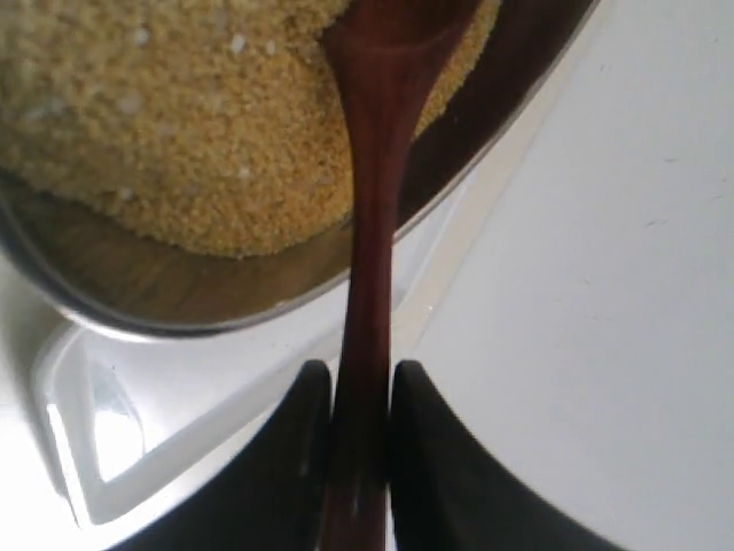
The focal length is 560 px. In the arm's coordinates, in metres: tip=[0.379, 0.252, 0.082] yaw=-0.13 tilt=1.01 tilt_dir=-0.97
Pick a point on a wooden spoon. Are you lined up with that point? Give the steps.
Wooden spoon: at (391, 46)
Going straight down, the gripper lands at: (108, 159)
Error right in the picture ≈ 0.046 m
Error up in the picture ≈ 0.043 m
Picture right, in the arm's axes = (cos(yaw), sin(yaw)) = (cos(-0.13), sin(-0.13)) = (0.992, -0.130)
Picture up, in the arm's axes = (-sin(yaw), cos(yaw)) = (0.130, 0.992)
Move = error right × picture right + error up × picture up = 0.046 × (0.992, -0.130) + 0.043 × (0.130, 0.992) = (0.051, 0.037) m
Target = tip + move = (0.379, 0.252) + (0.051, 0.037) = (0.430, 0.289) m
Distance to move = √(0.051² + 0.037²) = 0.063 m
Lined up (within 0.02 m)? 0.063 ≥ 0.02, so no
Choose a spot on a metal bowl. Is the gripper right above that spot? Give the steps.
Metal bowl: at (118, 281)
Going straight down, the gripper lands at: (108, 159)
Error right in the picture ≈ -0.021 m
Error up in the picture ≈ 0.041 m, after correcting for the viewing angle (in raw pixels, the point is below the landing spot)
Picture right, in the arm's axes = (cos(yaw), sin(yaw)) = (cos(-0.13), sin(-0.13)) = (0.992, -0.130)
Picture up, in the arm's axes = (-sin(yaw), cos(yaw)) = (0.130, 0.992)
Move = error right × picture right + error up × picture up = -0.021 × (0.992, -0.130) + 0.041 × (0.130, 0.992) = (-0.016, 0.043) m
Target = tip + move = (0.379, 0.252) + (-0.016, 0.043) = (0.363, 0.295) m
Distance to move = √((-0.016)² + 0.043²) = 0.046 m
Lined up (within 0.02 m)? 0.046 ≥ 0.02, so no
